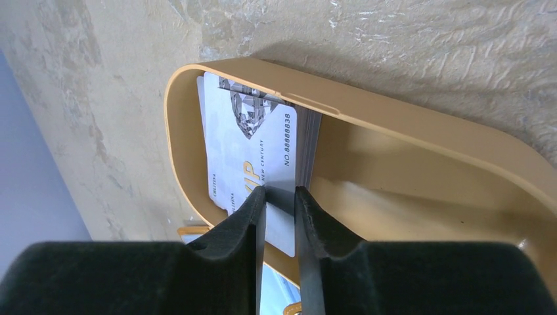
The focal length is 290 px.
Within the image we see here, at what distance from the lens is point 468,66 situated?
4.19 inches

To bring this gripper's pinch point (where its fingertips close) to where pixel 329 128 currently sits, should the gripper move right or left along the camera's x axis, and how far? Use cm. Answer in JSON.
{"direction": "right", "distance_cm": 2.5}

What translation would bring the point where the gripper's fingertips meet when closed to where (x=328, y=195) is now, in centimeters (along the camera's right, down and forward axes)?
(2.8, 0.4, 1.8)

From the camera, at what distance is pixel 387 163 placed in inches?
5.42

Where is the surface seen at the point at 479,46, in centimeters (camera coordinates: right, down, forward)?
(7.1, -4.2, 10.2)

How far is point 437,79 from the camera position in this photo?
0.114 metres

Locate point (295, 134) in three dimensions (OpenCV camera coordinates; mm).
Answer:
(5, -12, 125)

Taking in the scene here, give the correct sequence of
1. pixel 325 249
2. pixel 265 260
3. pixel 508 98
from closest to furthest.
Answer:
pixel 325 249 → pixel 508 98 → pixel 265 260

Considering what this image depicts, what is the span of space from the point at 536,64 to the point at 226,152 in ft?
0.449

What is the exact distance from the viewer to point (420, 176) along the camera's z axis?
13.0 cm

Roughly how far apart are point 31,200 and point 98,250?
0.753 meters

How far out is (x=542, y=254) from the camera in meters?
0.105

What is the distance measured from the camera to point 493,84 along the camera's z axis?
104 mm

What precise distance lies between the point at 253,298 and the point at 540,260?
4.22 inches

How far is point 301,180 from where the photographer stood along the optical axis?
0.146m

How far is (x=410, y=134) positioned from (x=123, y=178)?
37.4 cm

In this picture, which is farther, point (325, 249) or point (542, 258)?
point (542, 258)

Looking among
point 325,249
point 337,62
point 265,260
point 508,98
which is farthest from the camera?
point 265,260

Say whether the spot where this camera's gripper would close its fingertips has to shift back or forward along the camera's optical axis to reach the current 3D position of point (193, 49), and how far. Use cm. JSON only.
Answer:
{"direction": "forward", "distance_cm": 4.5}

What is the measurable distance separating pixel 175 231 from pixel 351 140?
26.3 centimetres

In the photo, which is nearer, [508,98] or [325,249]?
[325,249]

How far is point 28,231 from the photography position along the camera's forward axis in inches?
23.20

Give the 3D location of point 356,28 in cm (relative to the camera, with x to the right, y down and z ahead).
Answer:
(3.2, -5.9, 12.6)

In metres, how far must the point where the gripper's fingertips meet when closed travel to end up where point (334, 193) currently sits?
0.035

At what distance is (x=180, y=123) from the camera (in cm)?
17.1

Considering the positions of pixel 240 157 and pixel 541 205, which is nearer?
pixel 541 205

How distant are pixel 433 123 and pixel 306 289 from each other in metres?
0.070
